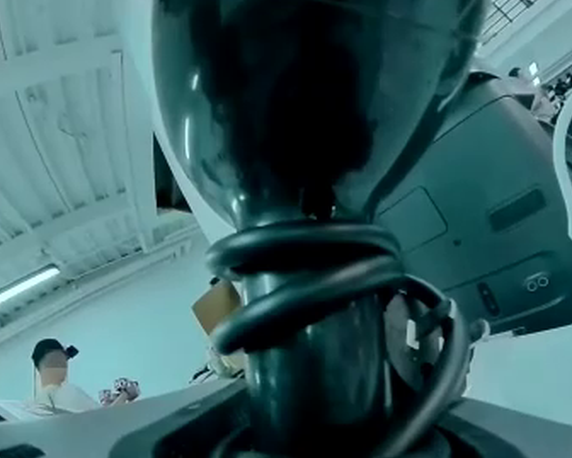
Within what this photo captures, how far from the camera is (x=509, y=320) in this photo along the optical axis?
0.446m

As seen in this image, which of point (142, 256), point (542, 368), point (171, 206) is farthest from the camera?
point (142, 256)

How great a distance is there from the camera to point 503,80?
1.405 ft

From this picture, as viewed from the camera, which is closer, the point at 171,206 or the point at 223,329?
the point at 223,329

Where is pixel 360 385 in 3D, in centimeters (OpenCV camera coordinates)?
(2.1, 4.5, 6.4)

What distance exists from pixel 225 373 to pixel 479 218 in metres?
1.996

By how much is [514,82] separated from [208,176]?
748 millimetres

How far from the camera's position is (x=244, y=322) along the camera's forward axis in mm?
70

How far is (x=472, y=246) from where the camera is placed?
491 millimetres

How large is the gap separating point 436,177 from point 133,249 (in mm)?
4258

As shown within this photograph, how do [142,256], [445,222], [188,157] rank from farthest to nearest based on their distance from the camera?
[142,256] > [445,222] > [188,157]

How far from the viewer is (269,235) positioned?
7.4 centimetres

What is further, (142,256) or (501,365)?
(142,256)

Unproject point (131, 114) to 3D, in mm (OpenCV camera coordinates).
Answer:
(-1174, -871, 1795)

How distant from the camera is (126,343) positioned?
3292 mm

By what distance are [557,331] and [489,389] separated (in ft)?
0.549

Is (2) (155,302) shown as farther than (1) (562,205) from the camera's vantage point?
Yes

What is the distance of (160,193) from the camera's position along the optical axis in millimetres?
2997

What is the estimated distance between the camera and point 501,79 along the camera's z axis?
430 mm

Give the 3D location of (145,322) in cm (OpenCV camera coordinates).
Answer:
(-210.3, 132.3, 348.3)

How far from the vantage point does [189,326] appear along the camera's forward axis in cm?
358.5

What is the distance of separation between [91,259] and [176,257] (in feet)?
4.230

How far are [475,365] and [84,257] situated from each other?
173.05 inches
